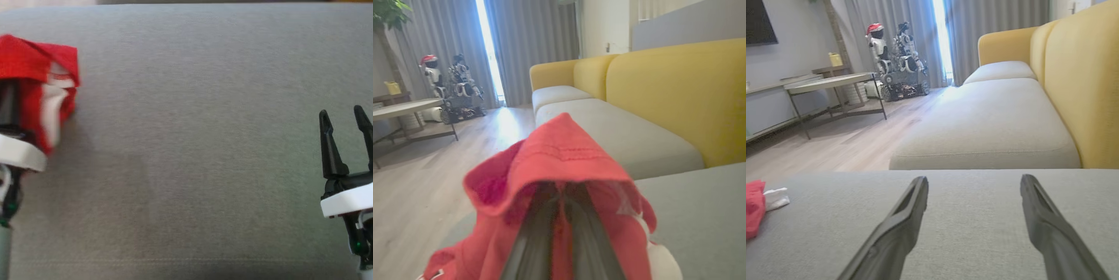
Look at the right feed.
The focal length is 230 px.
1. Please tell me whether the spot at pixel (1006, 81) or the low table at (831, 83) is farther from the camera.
Probably the low table at (831, 83).
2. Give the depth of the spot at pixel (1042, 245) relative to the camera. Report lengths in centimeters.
About 7.2cm from the camera.
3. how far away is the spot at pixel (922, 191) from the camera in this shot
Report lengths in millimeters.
101mm from the camera.
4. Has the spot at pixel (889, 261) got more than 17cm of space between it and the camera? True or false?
False
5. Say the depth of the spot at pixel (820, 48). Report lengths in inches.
I'd estimate 132.1in.
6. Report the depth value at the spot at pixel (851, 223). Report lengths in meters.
About 0.364m.
